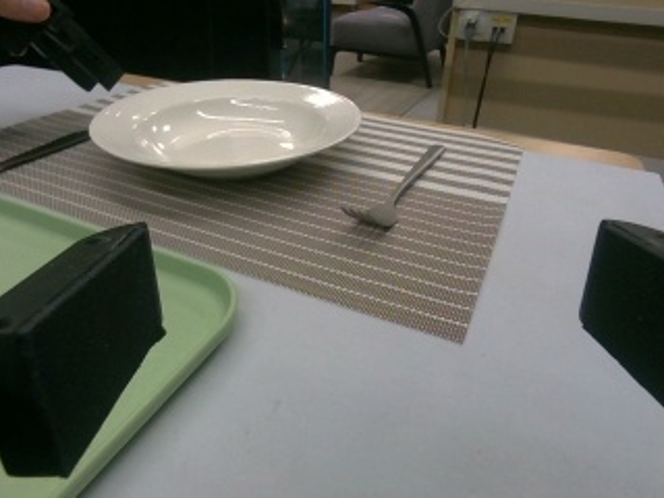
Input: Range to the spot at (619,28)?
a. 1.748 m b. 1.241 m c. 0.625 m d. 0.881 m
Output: b.
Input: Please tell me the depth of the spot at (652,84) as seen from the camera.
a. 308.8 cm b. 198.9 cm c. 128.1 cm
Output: c.
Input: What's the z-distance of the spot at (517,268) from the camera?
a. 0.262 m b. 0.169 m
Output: a.
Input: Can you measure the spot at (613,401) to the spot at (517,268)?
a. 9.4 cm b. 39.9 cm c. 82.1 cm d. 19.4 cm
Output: a.
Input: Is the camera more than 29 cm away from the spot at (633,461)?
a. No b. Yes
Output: a.
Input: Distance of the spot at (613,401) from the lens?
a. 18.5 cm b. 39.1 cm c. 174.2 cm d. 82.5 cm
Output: a.
